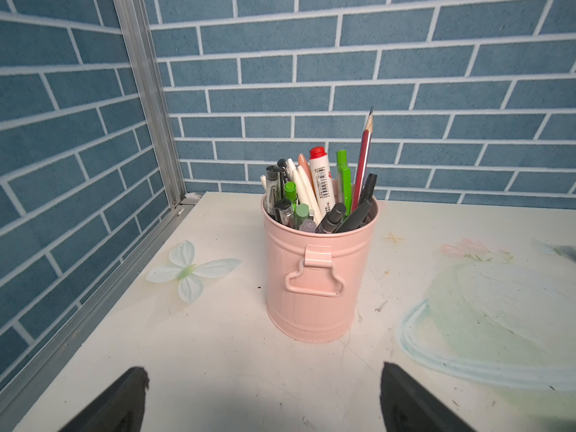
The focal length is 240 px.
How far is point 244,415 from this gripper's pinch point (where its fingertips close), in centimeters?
12.0

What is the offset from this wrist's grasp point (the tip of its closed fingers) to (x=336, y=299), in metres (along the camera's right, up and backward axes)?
(0.048, -0.008, -0.105)

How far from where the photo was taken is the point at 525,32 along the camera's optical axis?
370 mm

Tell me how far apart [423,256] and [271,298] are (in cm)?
22.0

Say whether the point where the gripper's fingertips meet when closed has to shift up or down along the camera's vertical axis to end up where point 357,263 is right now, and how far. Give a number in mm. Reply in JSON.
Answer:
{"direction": "up", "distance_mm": 22}

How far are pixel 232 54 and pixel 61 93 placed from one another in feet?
0.81

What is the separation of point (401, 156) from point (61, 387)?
533 millimetres

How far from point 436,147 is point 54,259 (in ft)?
1.90

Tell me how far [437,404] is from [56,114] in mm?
398

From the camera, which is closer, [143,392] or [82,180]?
[143,392]

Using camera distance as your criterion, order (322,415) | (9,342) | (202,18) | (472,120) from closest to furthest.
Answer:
(322,415)
(9,342)
(202,18)
(472,120)

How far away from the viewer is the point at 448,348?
0.747ft

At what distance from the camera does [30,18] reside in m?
0.23

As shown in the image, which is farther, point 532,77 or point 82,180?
point 532,77

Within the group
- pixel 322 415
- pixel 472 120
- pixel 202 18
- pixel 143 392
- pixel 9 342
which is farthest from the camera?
pixel 472 120

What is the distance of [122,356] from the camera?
203 millimetres

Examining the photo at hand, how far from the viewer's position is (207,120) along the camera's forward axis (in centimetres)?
45.6

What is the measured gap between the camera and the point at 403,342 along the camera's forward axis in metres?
0.23

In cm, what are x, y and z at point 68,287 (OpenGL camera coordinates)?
(-27.9, -8.5, -27.4)

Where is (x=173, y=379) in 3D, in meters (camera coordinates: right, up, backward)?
(-0.097, -0.130, -0.189)

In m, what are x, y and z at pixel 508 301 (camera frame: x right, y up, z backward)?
(0.230, -0.085, -0.278)

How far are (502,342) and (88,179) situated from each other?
19.42 inches

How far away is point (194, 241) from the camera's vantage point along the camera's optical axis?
13.61 inches

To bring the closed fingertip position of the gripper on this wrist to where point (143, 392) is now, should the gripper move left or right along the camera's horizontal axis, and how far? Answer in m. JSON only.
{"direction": "left", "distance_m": 0.043}

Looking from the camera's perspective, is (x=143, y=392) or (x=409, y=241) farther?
(x=409, y=241)

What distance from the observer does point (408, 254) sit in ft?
1.10

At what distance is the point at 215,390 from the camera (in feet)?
0.61
